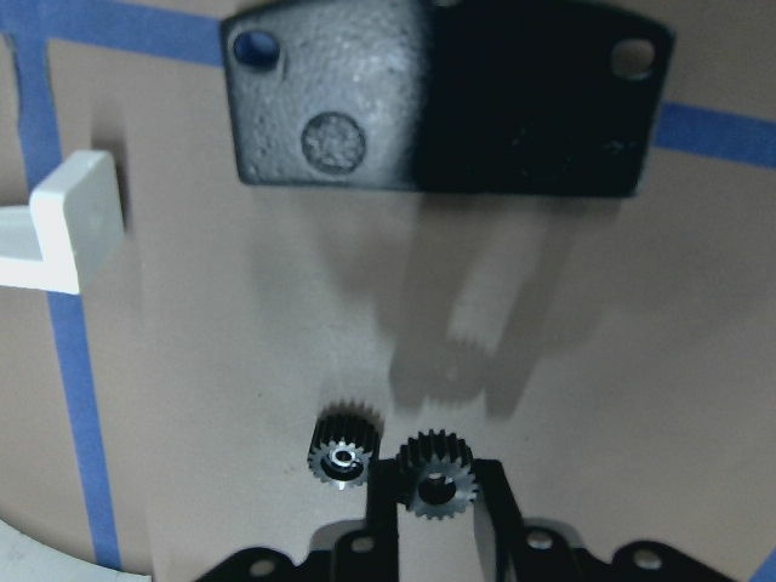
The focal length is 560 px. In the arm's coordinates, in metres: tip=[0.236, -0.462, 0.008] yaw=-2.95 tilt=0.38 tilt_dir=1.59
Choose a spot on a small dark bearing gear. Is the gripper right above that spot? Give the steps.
Small dark bearing gear: pixel (433, 481)
Where the gripper would land: (434, 494)
Gap right in the image ~ -0.001 m
Gap up in the image ~ 0.009 m
Image right, in the arm's axes = (cos(yaw), sin(yaw)) = (cos(-2.95), sin(-2.95)) = (-0.982, -0.190)
Image up, in the arm's axes = (-sin(yaw), cos(yaw)) = (0.190, -0.982)
Move = gap right * image right + gap up * image up = -0.001 * (-0.982, -0.190) + 0.009 * (0.190, -0.982) = (0.003, -0.009) m
Goal = tip + move = (0.236, -0.462) + (0.003, -0.009) = (0.239, -0.471) m
Length of the move = sqrt(0.003**2 + (-0.009)**2) = 0.009 m
Lined up (within 0.02 m)? 0.009 < 0.02, so yes
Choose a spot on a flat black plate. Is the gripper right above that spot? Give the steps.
Flat black plate: pixel (435, 104)
Where the gripper would land: (434, 494)
Gap right in the image ~ -0.001 m
Gap up in the image ~ 0.106 m
Image right, in the arm's axes = (cos(yaw), sin(yaw)) = (cos(-2.95), sin(-2.95)) = (-0.982, -0.190)
Image up, in the arm's axes = (-sin(yaw), cos(yaw)) = (0.190, -0.982)
Move = gap right * image right + gap up * image up = -0.001 * (-0.982, -0.190) + 0.106 * (0.190, -0.982) = (0.021, -0.104) m
Goal = tip + move = (0.236, -0.462) + (0.021, -0.104) = (0.257, -0.566) m
Length of the move = sqrt(0.021**2 + (-0.104)**2) = 0.106 m
Lined up (within 0.02 m)? 0.106 >= 0.02, so no
